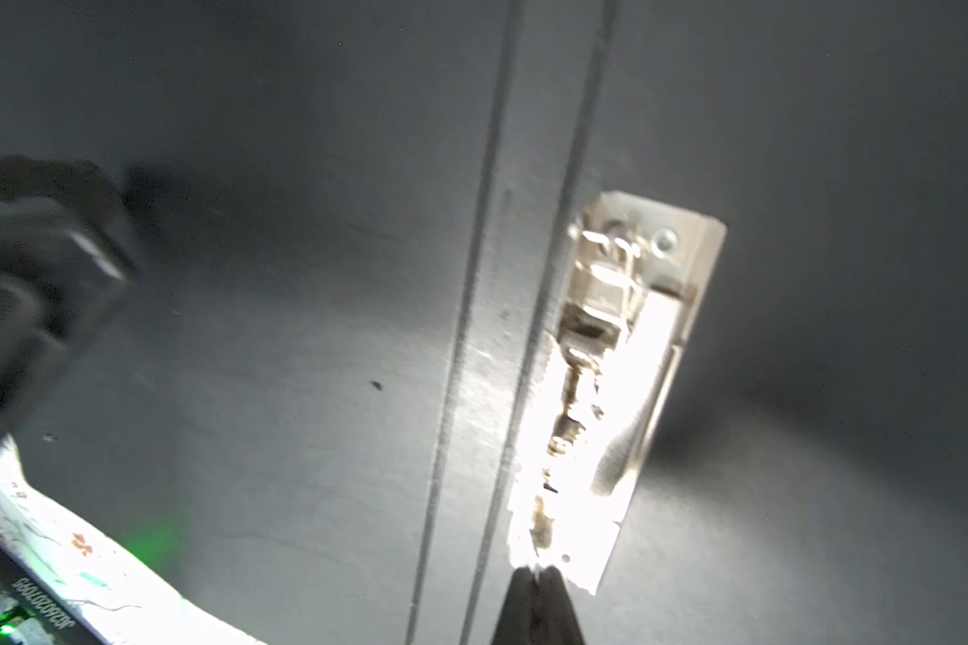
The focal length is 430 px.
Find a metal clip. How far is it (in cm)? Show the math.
Location: (640, 253)
Endpoints: (542, 366), (660, 408)
Apparent size = sqrt((660 - 542)^2 + (408 - 366)^2) = 125 px
Physical size ≈ 3.1 cm
Depth = focal length * physical size / apparent size = 430 * 3.1 / 125 = 10.7 cm
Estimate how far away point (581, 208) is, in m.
0.10
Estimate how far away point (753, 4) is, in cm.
8.0
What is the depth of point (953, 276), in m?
0.08
